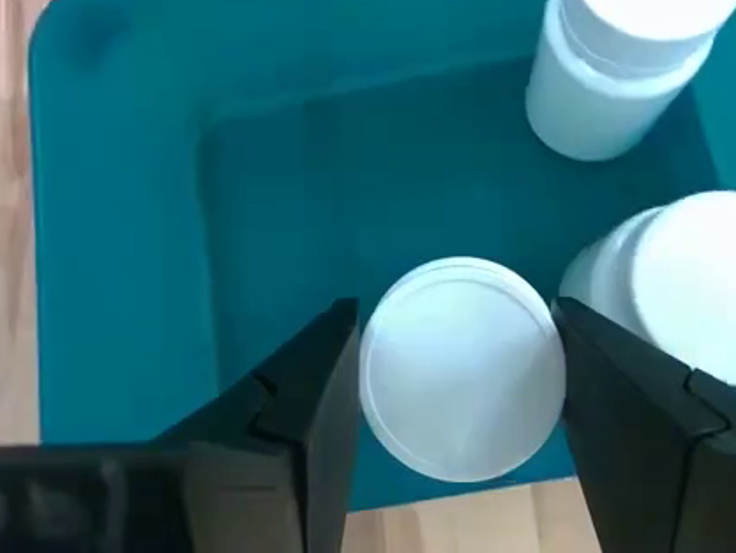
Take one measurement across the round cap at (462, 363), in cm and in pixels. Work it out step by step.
Real span ≈ 3.8 cm
Opposite edges: (462, 258), (462, 481)
Apparent span = 481 - 258 = 223 px
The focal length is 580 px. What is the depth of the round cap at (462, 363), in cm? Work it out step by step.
Distance from the camera = focal length × real span / apparent span = 580 × 3.8 / 223 = 9.9 cm
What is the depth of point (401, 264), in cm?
18.7
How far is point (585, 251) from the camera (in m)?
0.169
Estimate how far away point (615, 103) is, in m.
0.147
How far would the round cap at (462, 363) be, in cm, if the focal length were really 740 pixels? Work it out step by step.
Distance from the camera = focal length × real span / apparent span = 740 × 3.8 / 223 = 12.6 cm
